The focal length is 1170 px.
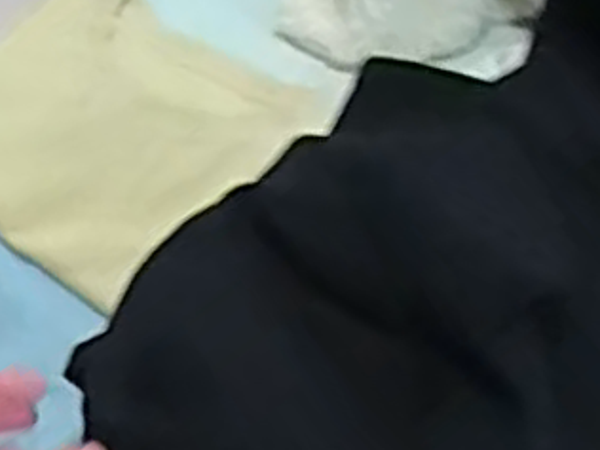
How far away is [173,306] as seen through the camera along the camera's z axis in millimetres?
535

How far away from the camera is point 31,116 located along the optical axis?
32.04 inches

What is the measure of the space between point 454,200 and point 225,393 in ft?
0.46

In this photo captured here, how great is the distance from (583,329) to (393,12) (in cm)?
38.6

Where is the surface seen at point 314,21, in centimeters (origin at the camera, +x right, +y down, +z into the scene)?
(1.1, -15.9, 91.9)

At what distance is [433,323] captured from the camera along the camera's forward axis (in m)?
0.53

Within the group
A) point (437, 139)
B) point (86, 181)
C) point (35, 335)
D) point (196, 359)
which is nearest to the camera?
point (196, 359)

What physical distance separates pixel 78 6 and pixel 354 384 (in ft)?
1.54

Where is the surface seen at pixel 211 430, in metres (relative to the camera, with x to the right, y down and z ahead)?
(-0.039, 0.091, 0.522)

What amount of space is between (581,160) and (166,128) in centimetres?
33.7

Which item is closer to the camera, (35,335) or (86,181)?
(35,335)

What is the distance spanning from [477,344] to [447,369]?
0.02m

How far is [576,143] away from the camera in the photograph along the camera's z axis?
23.00 inches

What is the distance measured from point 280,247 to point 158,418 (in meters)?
0.10

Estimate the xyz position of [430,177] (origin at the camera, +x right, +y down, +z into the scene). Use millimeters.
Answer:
(61, -23, 568)

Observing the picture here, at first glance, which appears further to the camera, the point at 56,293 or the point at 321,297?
the point at 56,293

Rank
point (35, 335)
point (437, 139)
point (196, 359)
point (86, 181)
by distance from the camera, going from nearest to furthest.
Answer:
1. point (196, 359)
2. point (437, 139)
3. point (35, 335)
4. point (86, 181)

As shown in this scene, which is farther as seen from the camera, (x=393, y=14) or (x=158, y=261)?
(x=393, y=14)

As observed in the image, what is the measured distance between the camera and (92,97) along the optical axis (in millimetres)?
824

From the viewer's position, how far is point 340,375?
0.53 m

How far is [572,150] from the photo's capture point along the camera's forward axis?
583 millimetres

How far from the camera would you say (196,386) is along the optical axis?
52.6 centimetres

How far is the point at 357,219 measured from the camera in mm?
555
